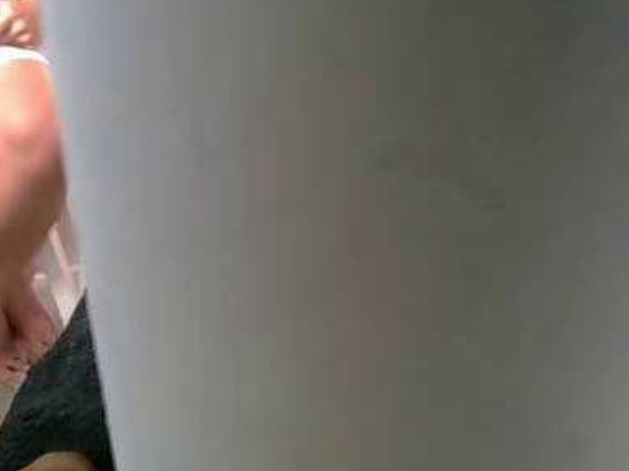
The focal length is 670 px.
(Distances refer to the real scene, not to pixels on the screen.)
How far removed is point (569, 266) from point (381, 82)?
0.02m

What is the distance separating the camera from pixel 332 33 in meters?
0.04

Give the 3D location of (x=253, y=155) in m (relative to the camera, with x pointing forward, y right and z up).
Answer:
(0.043, -0.004, 0.005)

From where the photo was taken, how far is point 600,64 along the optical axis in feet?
0.13

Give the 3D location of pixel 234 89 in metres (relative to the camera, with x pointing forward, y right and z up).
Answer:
(0.041, -0.005, 0.009)

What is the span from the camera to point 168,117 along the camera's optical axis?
0.04 meters

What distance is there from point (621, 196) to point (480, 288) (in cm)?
1.1

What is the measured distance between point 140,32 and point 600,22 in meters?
0.03

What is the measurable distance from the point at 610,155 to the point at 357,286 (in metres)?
0.02

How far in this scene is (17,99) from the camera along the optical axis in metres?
0.87

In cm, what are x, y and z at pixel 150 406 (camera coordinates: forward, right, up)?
(5.7, -1.4, -1.5)

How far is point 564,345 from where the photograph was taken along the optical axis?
0.05 metres

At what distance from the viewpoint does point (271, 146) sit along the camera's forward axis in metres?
0.04

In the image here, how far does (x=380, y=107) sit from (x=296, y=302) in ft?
0.05

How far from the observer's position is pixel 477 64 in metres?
0.04

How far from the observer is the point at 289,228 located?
1.77 inches

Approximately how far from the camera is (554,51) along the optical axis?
0.04 m
